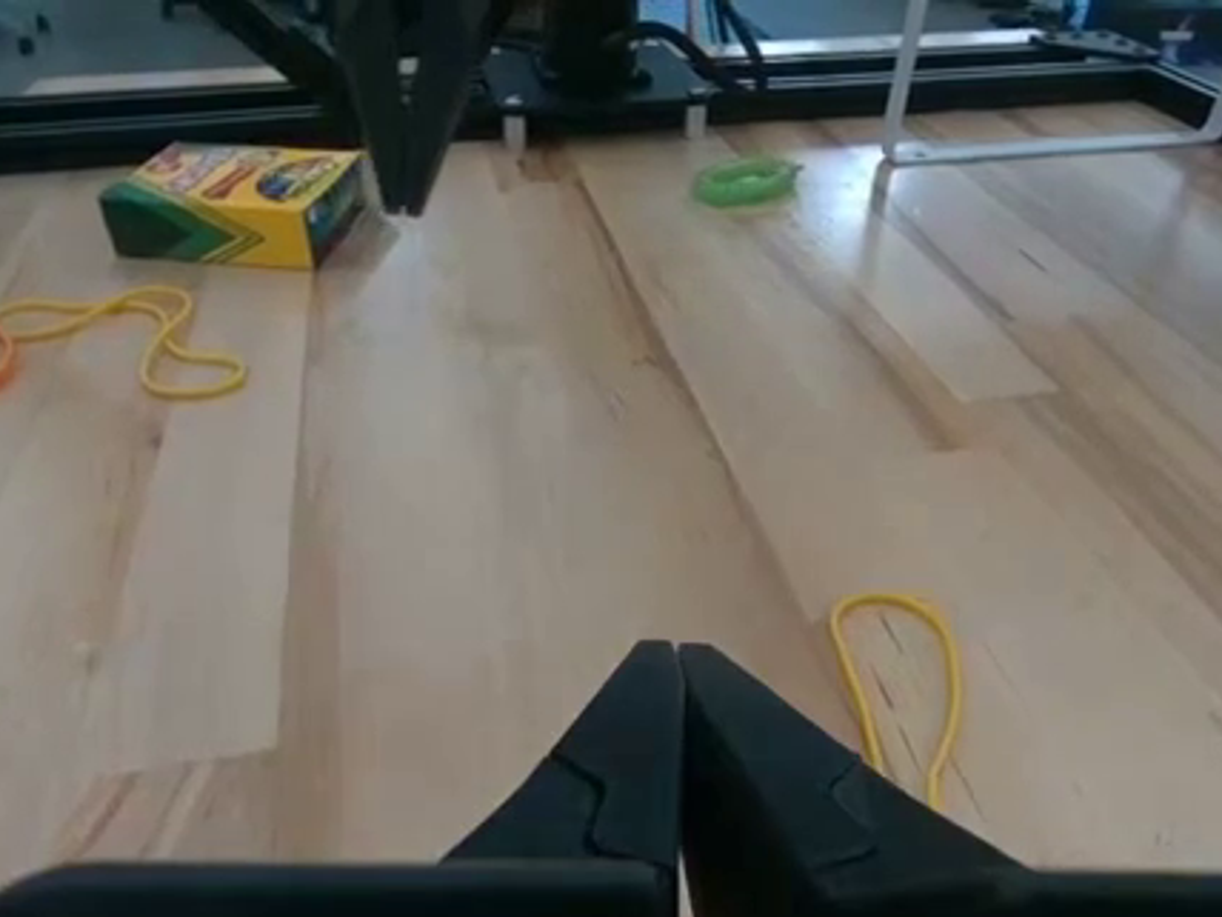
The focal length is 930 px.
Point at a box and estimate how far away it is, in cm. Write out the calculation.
Location: (218, 204)
Edges: (101, 196), (357, 212)
Span in the image = √((357 − 101)² + (212 − 196)²) = 256 px
Physical span ≈ 11.1 cm
Distance from the camera = focal length × physical span / span in the image = 930 × 11.1 / 256 = 40.3 cm
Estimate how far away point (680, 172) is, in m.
0.502
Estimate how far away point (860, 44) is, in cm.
64.2
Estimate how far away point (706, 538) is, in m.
0.277
